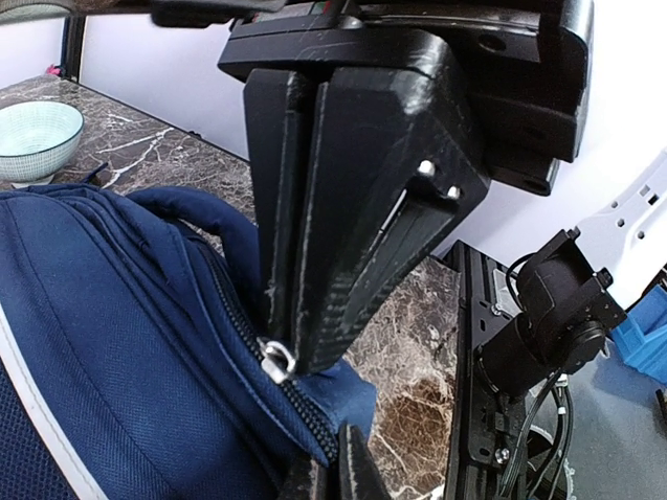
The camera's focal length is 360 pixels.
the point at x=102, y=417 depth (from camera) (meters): 0.083
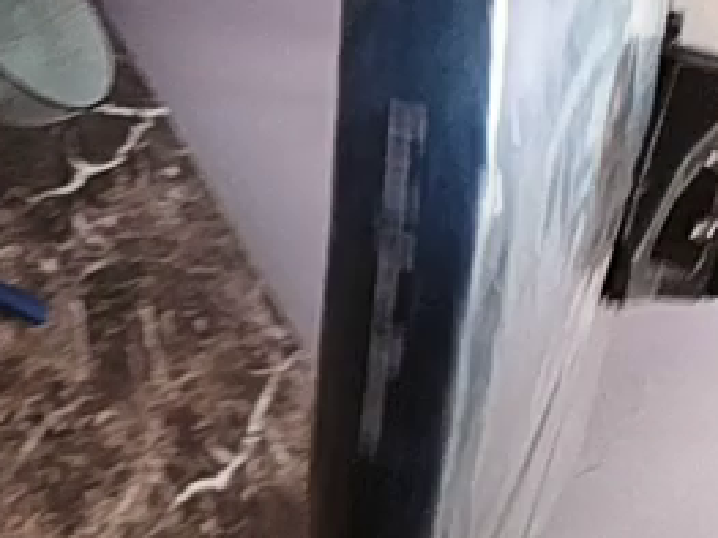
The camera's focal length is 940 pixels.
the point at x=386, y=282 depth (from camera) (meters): 0.074
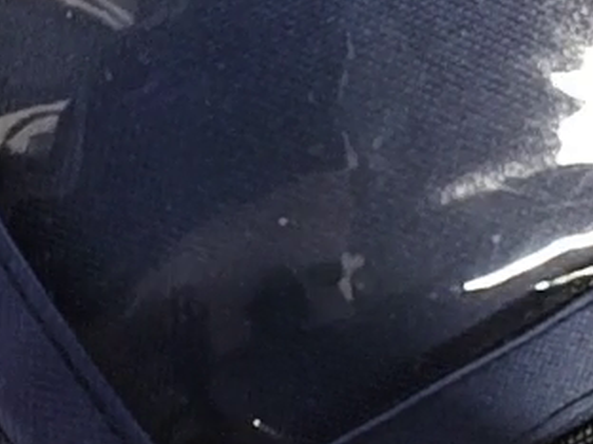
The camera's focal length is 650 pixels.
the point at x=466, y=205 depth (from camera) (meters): 0.087
